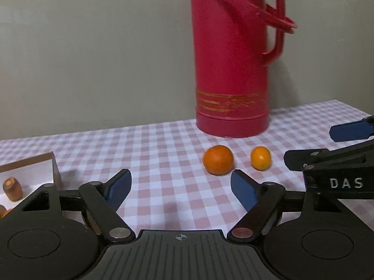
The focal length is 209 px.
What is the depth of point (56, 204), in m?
0.072
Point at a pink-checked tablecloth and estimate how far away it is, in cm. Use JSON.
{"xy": [153, 153], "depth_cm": 34.0}
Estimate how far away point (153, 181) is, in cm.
26.7
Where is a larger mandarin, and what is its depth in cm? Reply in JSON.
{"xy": [218, 160], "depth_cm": 26.0}
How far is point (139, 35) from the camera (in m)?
0.432
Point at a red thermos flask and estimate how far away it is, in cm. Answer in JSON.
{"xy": [230, 47], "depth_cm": 32.1}
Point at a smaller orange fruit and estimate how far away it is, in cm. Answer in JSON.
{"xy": [261, 158], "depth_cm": 26.1}
